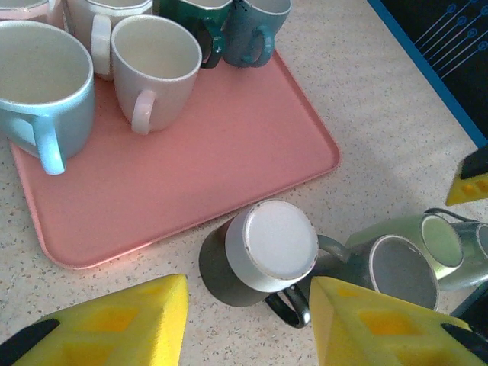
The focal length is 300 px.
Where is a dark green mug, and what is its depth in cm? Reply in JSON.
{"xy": [194, 18], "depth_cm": 31.1}
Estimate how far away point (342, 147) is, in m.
0.46
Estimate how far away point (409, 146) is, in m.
0.52
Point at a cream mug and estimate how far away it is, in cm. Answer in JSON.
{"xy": [156, 69], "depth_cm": 29.9}
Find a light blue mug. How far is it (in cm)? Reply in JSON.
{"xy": [38, 85], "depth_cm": 23.6}
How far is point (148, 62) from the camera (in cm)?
29.3
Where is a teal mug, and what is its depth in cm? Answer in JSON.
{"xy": [259, 23], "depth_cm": 36.3}
